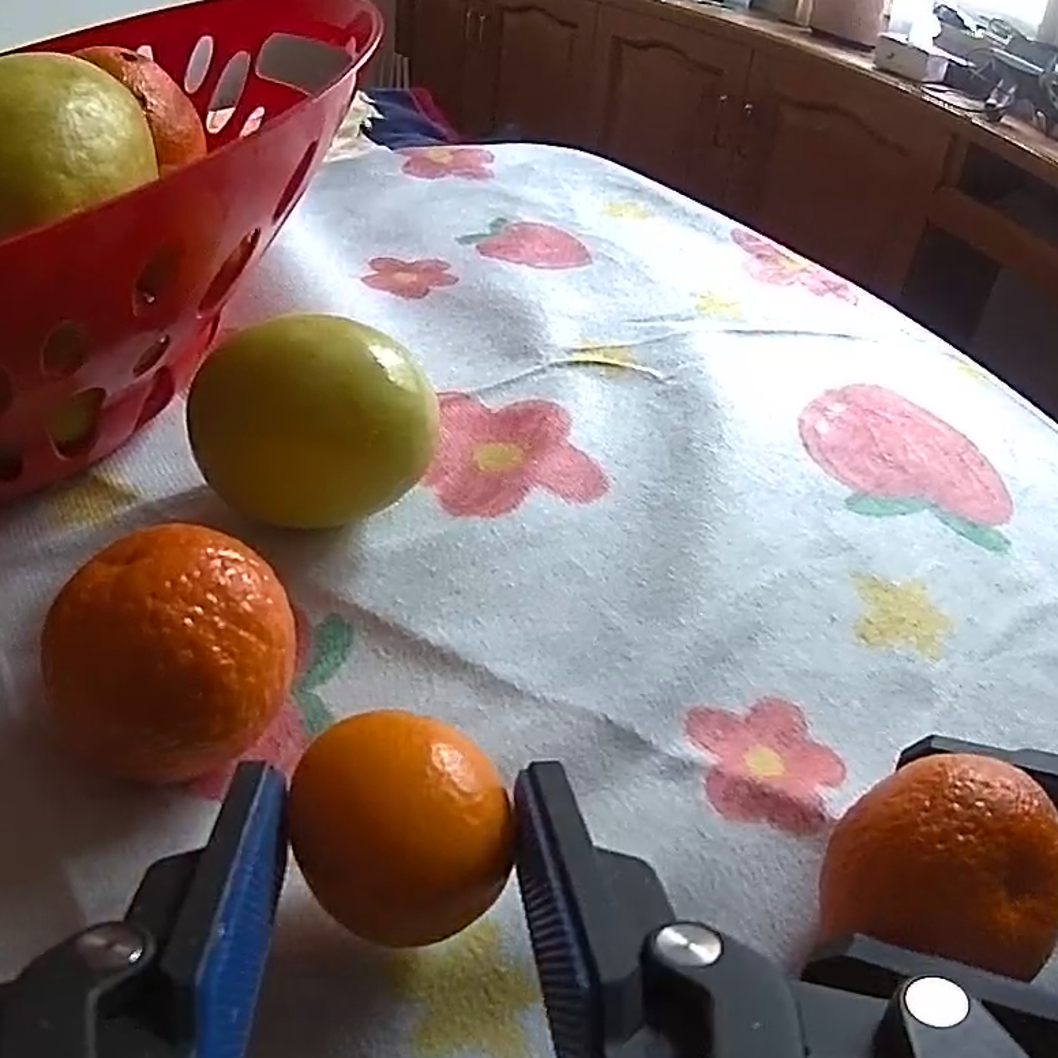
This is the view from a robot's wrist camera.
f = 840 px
If the gripper fingers can only open to 8 centimetres, is the green fruit at (314,421) too wide to fit between them?
A. Yes
B. No

B

Seen in the photo, is the flowery cloth at (689,514) positioned left or right of the green fruit at (314,421)?
A. right
B. left

A

